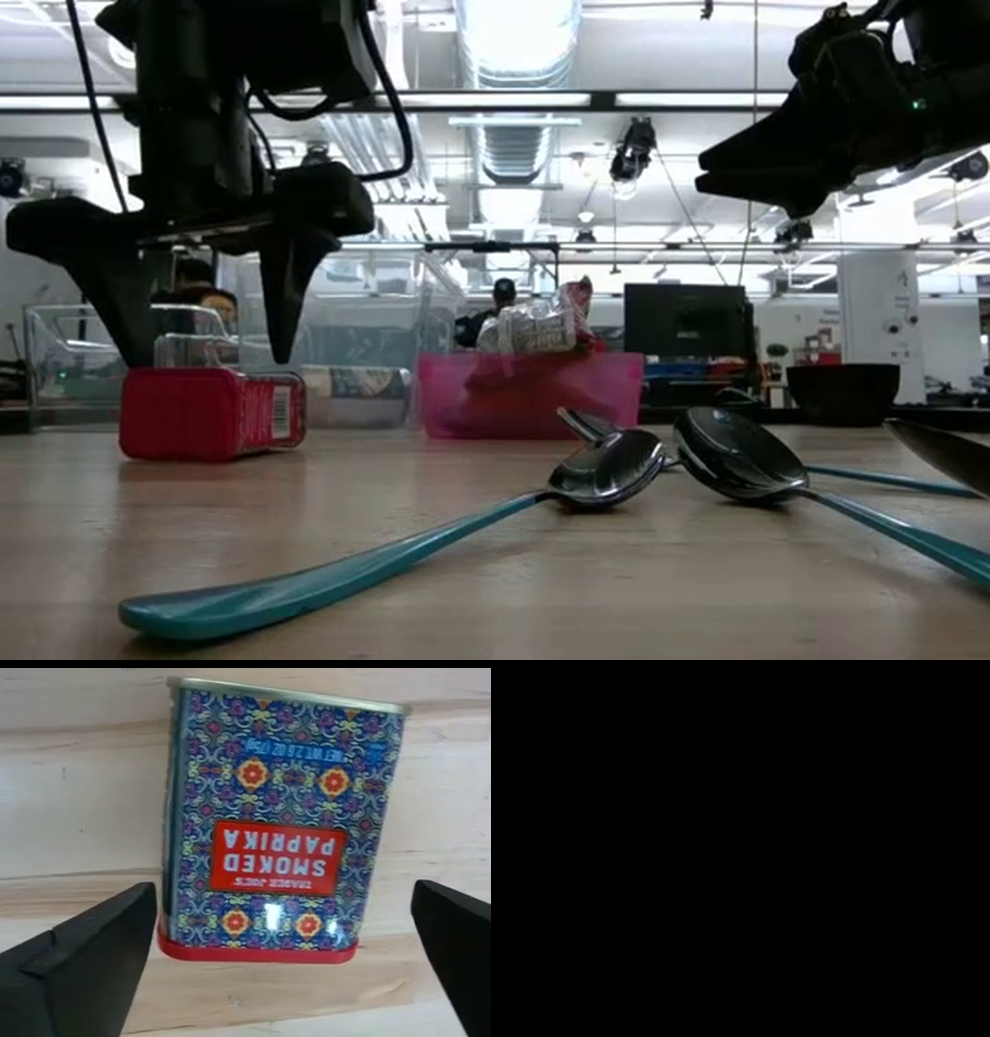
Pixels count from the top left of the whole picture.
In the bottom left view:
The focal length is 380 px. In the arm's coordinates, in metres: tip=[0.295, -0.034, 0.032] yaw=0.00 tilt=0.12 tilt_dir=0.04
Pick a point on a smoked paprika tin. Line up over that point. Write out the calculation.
Smoked paprika tin: at (277, 820)
Spot straight below the gripper: (280, 882)
Error right in the image ≈ -0.001 m
Error up in the image ≈ 0.020 m
Image right, in the arm's axes = (cos(yaw), sin(yaw)) = (cos(0.00), sin(0.00)) = (1.000, 0.000)
Image up, in the arm's axes = (-sin(yaw), cos(yaw)) = (0.000, 1.000)
Move = error right · image right + error up · image up = -0.001 · (1.000, 0.000) + 0.020 · (0.000, 1.000) = (-0.001, 0.020) m
New position = tip + move = (0.295, -0.034) + (-0.001, 0.020) = (0.294, -0.014) m
Length of the move = √((-0.001)² + 0.020²) = 0.02002 m
Lined up before the move (within 0.02 m)? 0.02002 ≥ 0.02, so no
